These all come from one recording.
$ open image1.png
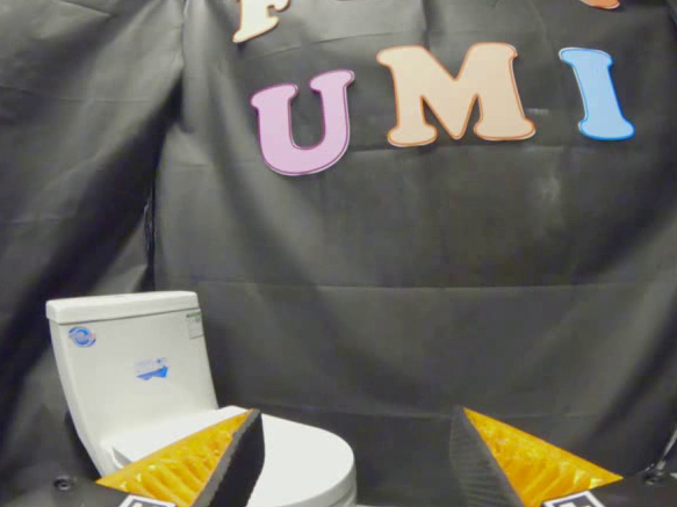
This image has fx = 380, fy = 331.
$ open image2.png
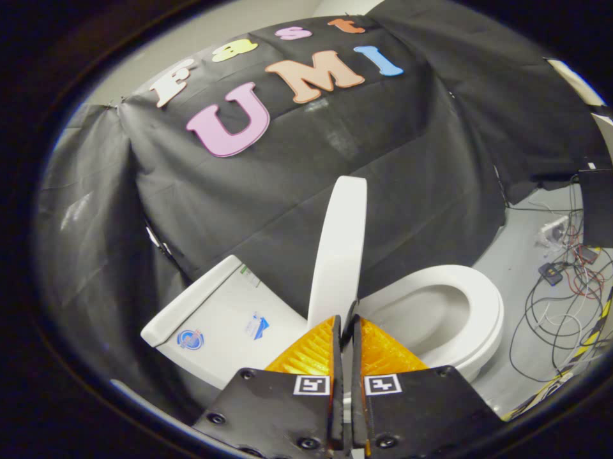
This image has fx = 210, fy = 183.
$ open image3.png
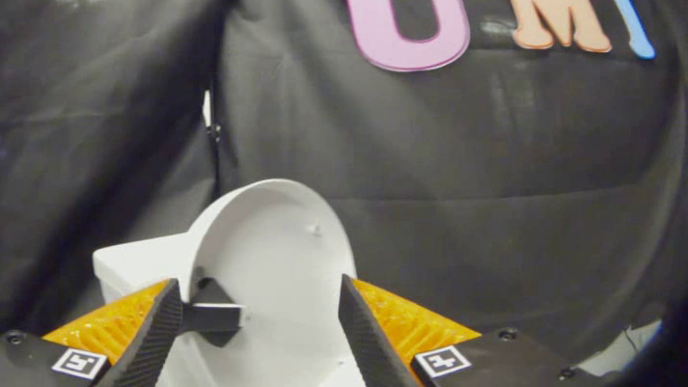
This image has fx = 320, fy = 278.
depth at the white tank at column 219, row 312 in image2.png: 14.4 inches
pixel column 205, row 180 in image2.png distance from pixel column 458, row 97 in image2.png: 49.5 inches
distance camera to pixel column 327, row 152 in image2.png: 26.6 inches
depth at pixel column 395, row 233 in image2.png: 28.3 inches
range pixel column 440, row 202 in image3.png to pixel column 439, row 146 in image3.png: 5.3 inches
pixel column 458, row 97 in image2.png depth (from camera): 25.6 inches
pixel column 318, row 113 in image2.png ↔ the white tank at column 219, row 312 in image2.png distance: 29.2 inches
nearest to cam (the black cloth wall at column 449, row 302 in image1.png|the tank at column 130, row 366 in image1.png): the tank
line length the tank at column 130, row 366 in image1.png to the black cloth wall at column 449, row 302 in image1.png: 27.8 inches
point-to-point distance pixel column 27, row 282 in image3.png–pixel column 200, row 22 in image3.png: 27.8 inches
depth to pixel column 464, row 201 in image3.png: 25.6 inches
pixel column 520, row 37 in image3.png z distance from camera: 21.4 inches
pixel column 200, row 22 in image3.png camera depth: 22.3 inches
